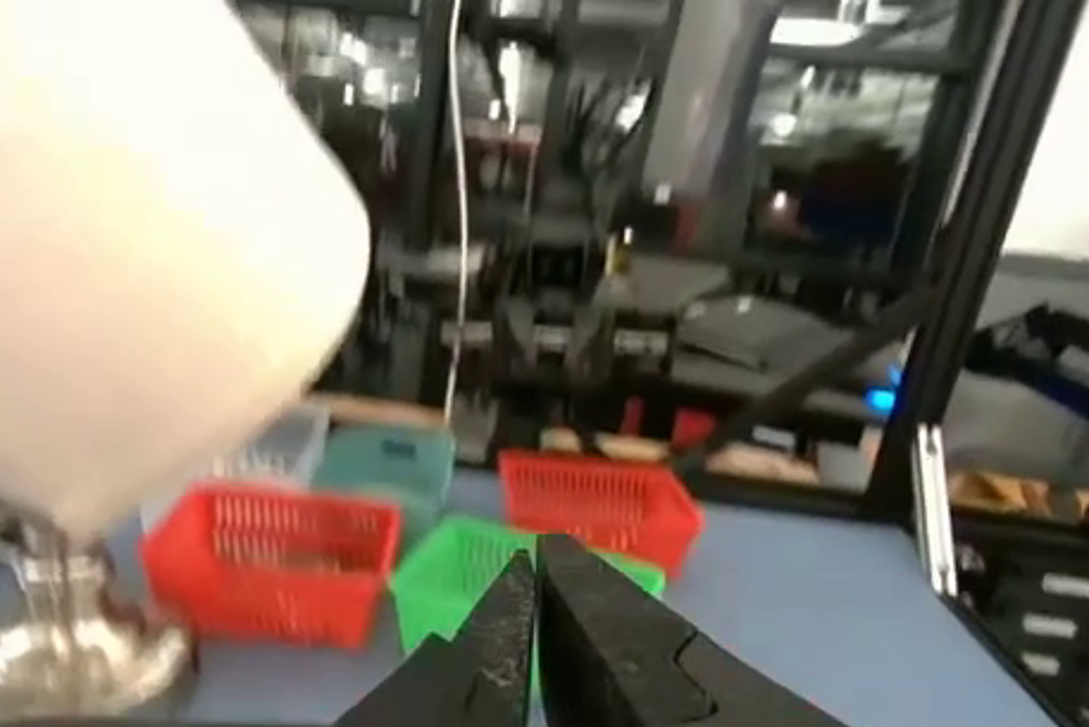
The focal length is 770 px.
Input: 0.1 metres wide hole, the red slotted plastic basket seen at [303, 597] pass or not
Yes or no?
Output: No.
Input: distance camera the green tray
Give it in m. No need to be exact.
Output: 0.50 metres.
Input: What is the true 3D distance from the green tray seen at [446, 573] to the red slotted plastic basket seen at [303, 597]? Give it in m. No need to be exact.
Output: 0.09 metres.
Input: Compute the depth of the red slotted plastic basket seen at [303, 597] in camera coordinates. Give it in m. No need to be exact.
Output: 0.47 metres.
